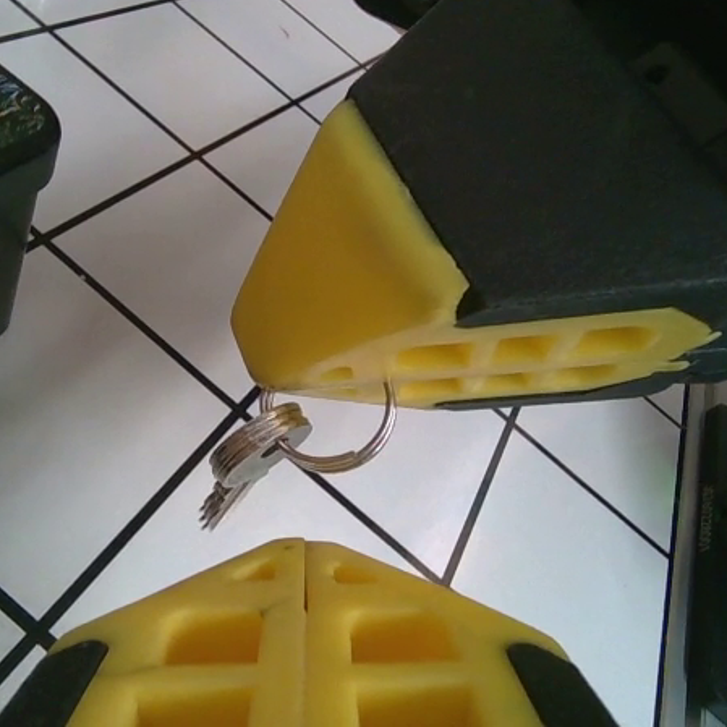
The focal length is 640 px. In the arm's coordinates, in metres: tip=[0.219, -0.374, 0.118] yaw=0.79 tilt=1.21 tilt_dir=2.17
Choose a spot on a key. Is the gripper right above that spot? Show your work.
Key: at (248, 471)
Spot straight below the gripper: (115, 708)
Error right in the picture: about -0.010 m (as if seen from straight overhead; perspective puts the point's pixel right of the landing spot)
Error up in the picture: about 0.013 m
Picture right, in the arm's axes = (cos(yaw), sin(yaw)) = (cos(0.79), sin(0.79)) = (0.704, 0.710)
Picture up, in the arm's axes = (-sin(yaw), cos(yaw)) = (-0.710, 0.704)
Move = error right * picture right + error up * picture up = -0.010 * (0.704, 0.710) + 0.013 * (-0.710, 0.704) = (-0.016, 0.002) m
Target = tip + move = (0.219, -0.374) + (-0.016, 0.002) = (0.203, -0.372) m
Length of the move = sqrt((-0.016)^2 + 0.002^2) = 0.016 m
Lined up (within 0.02 m)? 0.016 < 0.02, so yes
